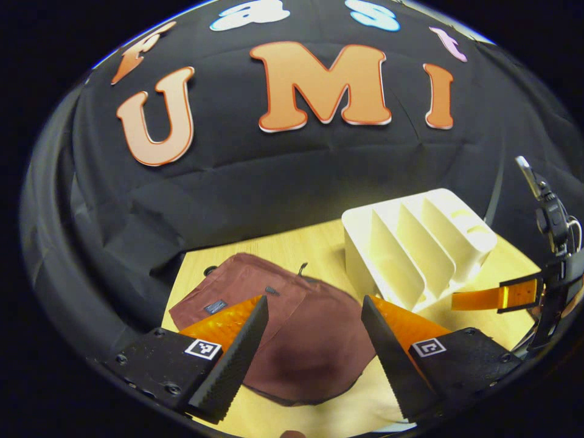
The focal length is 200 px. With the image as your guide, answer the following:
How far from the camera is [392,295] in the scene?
0.396 m

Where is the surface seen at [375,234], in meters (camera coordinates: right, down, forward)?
(0.205, 0.043, 0.449)

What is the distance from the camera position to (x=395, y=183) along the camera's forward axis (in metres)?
0.608

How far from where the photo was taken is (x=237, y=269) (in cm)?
45.3

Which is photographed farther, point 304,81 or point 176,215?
point 176,215

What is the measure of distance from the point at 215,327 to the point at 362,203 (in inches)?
25.43

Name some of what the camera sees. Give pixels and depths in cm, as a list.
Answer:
- creased black cloth wall (261, 176): 53.2 cm

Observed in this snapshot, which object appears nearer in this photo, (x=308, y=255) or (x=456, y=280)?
(x=456, y=280)

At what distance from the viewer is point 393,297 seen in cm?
38.9

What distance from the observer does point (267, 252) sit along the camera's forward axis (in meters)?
0.635

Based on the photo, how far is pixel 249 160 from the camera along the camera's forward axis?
492 millimetres

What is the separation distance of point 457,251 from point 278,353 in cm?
47.1

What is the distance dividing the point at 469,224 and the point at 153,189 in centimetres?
91.1

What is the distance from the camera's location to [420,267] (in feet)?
1.243

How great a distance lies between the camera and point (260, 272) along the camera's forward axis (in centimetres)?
44.1

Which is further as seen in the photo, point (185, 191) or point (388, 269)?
point (185, 191)

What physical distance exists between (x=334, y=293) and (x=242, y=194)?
1.308 ft

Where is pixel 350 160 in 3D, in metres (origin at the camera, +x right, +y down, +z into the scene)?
(0.168, -0.198, 0.532)
